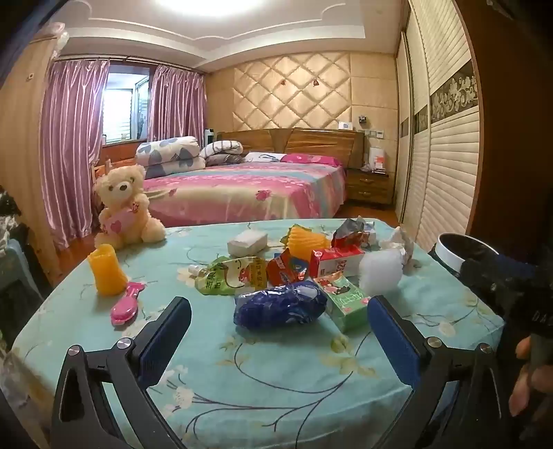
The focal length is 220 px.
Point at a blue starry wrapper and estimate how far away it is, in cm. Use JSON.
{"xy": [300, 303], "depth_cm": 24.2}
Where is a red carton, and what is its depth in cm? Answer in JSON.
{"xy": [325, 262], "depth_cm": 33.5}
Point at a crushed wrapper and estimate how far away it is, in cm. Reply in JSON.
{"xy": [398, 240], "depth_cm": 39.5}
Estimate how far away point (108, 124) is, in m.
1.87
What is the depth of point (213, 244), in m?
0.51
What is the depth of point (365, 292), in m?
0.30
